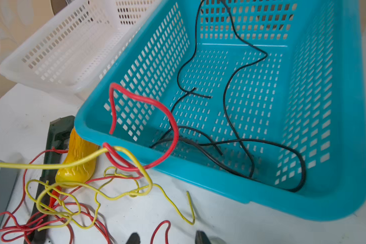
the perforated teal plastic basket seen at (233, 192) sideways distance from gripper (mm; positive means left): -48
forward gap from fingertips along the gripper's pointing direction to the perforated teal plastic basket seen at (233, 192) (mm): 32
